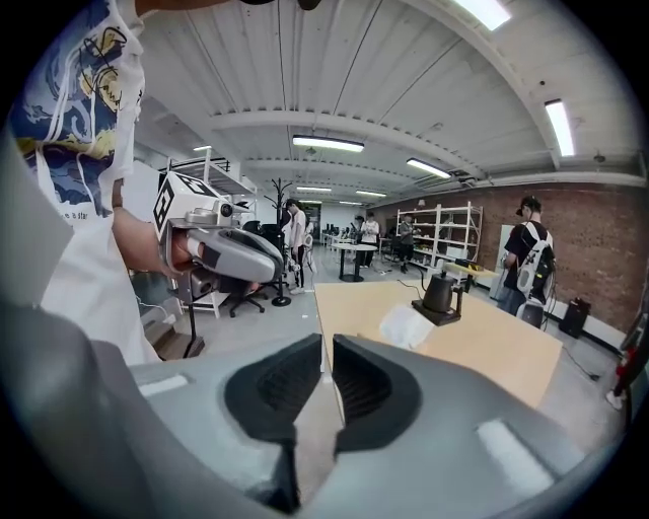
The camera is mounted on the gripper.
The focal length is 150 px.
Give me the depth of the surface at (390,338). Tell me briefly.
I'd estimate 1.2 feet.
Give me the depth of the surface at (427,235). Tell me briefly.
I'd estimate 14.3 feet.
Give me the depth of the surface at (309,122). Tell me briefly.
I'd estimate 5.9 feet.
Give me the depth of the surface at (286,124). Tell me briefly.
I'd estimate 6.0 feet.
